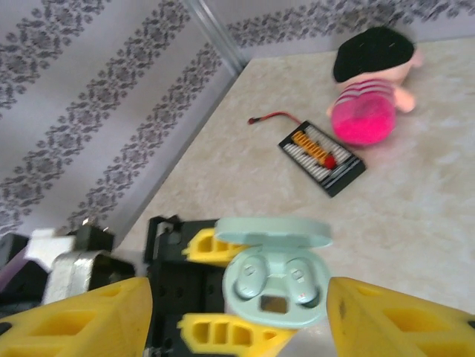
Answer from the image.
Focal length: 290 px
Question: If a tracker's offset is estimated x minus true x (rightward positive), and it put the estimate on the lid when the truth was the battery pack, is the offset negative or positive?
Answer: negative

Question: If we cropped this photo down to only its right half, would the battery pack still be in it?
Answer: yes

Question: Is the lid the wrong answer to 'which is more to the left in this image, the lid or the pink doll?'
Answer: no

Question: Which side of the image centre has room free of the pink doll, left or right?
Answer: left

